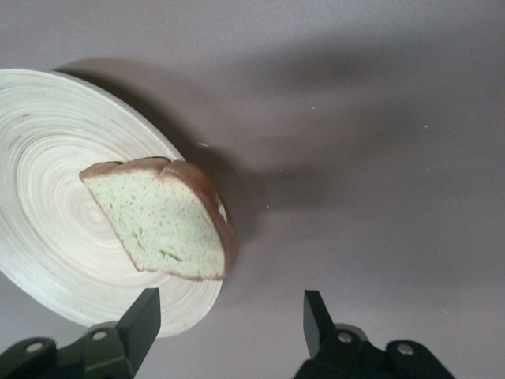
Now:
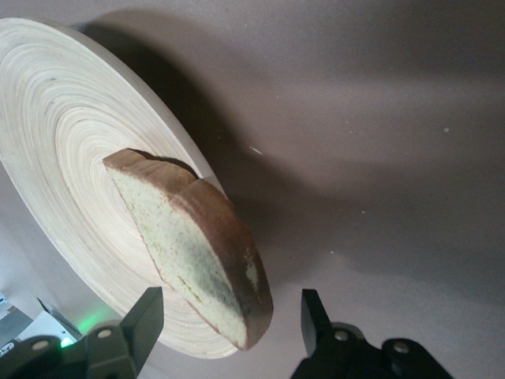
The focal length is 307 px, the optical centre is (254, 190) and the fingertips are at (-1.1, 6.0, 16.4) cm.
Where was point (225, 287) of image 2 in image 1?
[206, 224]
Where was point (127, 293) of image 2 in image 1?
[99, 305]
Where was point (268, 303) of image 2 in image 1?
[234, 233]
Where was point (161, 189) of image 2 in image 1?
[150, 170]
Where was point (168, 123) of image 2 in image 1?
[148, 126]
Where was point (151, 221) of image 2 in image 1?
[134, 208]
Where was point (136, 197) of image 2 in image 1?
[118, 193]
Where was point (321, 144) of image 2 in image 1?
[247, 130]
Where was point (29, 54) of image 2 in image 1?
[7, 97]
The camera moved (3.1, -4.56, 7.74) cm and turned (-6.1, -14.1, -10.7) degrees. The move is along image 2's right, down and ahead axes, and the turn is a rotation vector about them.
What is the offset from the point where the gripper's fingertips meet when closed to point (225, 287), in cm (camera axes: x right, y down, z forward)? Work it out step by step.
In image 1: (206, 224)
Lens distortion: small
Corrected for the turn = (206, 224) rotated by (6.1, 14.1, 10.7) degrees = (279, 189)
Shift in y = 189 - 287 = -98 px
Pixels from centre = 189 - 190 = -1 px
Depth = (focal length * move down - pixels from centre * move ahead) / shift = (307 * (-4.56) - (-1) * 7.74) / (-98) = (-1399.92 - (-7.74)) / (-98) = -1392.18 / (-98) = 14.2 cm
Right of the camera = (x - centre x) * depth / focal length = (225 - 254) * 14.2 / 307 = -1.3 cm
Down from the camera = (y - centre y) * depth / focal length = (287 - 190) * 14.2 / 307 = 4.5 cm
From the fingertips = (right, down, depth) - fingertips = (-1.3, 4.5, 14.2) - (-1.1, 6.0, 16.4) = (-0.2, -1.5, -2.2) cm
Between the fingers? maybe
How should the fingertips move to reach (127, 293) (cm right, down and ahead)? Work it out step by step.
In image 1: (99, 305)
Lens distortion: small
Corrected for the turn = (99, 305) rotated by (6.1, 14.1, 10.7) degrees = (174, 240)
Shift in y = 240 - 293 = -53 px
Pixels from centre = 240 - 190 = 50 px
Depth = (focal length * move down - pixels from centre * move ahead) / shift = (307 * (-4.56) - 50 * 7.74) / (-53) = (-1399.92 - 387) / (-53) = -1786.92 / (-53) = 33.7 cm
Right of the camera = (x - centre x) * depth / focal length = (127 - 254) * 33.7 / 307 = -13.9 cm
Down from the camera = (y - centre y) * depth / focal length = (293 - 190) * 33.7 / 307 = 11.3 cm
From the fingertips = (right, down, depth) - fingertips = (-13.9, 11.3, 33.7) - (-1.1, 6.0, 16.4) = (-12.8, 5.3, 17.3) cm
Between the fingers? no
